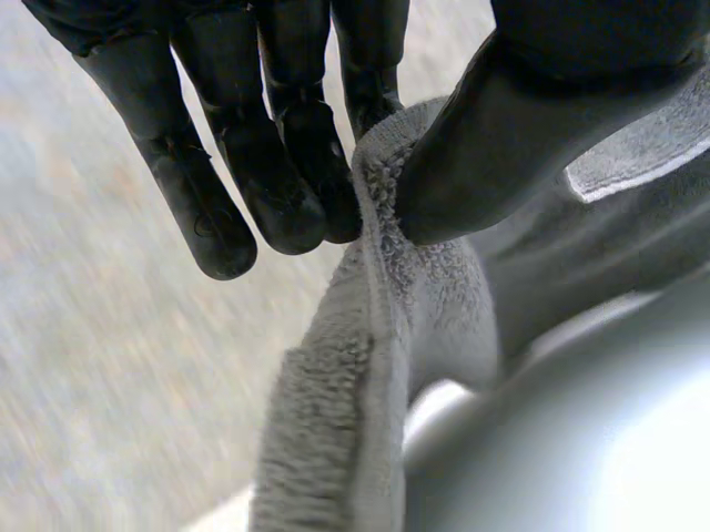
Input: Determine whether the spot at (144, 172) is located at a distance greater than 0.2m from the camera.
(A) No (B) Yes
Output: B
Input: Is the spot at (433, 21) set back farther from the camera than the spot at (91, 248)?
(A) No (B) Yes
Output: B
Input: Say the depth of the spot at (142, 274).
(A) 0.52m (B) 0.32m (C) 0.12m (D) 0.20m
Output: A
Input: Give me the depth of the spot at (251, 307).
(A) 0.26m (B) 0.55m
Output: B
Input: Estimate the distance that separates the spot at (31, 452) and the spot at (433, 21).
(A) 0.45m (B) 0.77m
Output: B
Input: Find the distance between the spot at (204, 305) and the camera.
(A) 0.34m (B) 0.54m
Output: B
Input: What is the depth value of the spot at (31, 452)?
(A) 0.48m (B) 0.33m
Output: A
